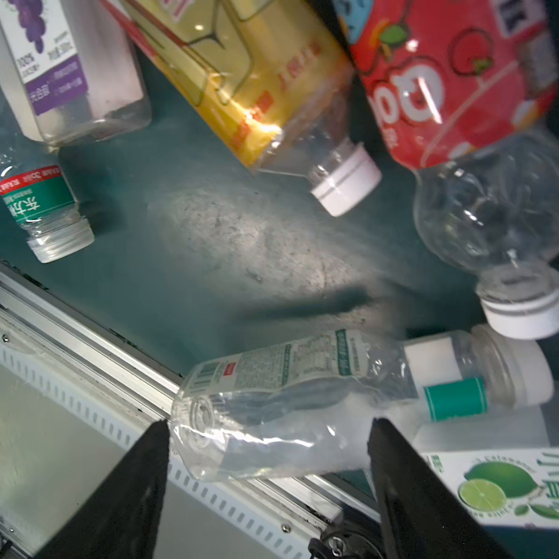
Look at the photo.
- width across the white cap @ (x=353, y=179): 18 millimetres.
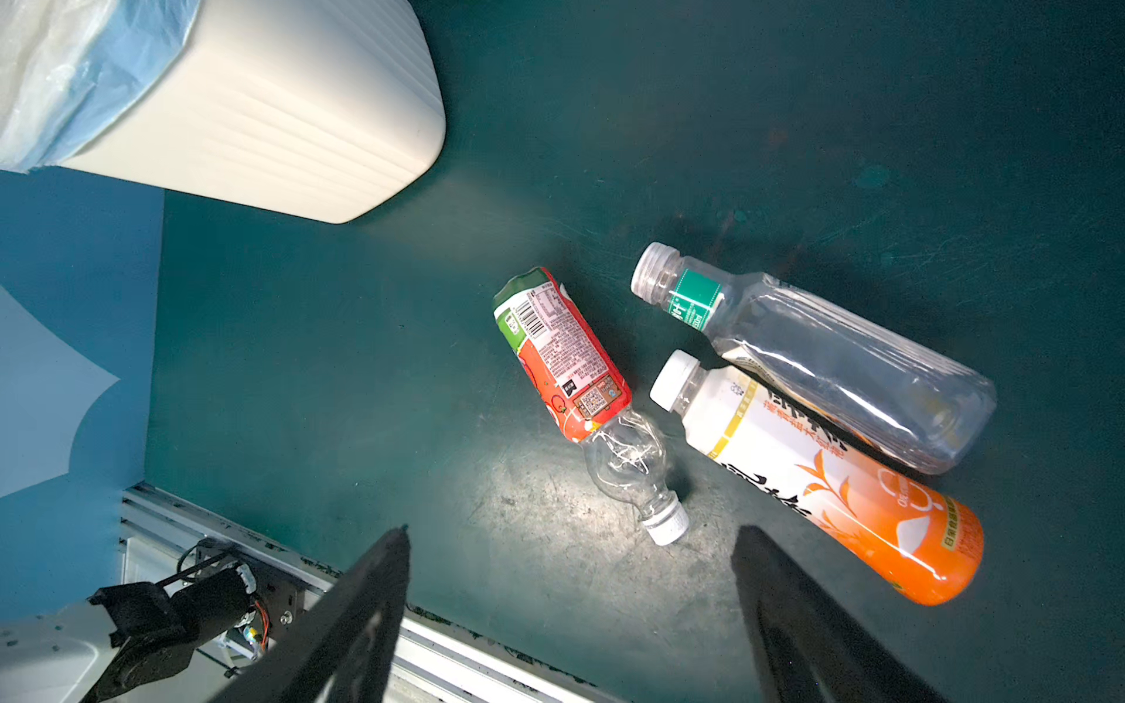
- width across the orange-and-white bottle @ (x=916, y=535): 49 millimetres.
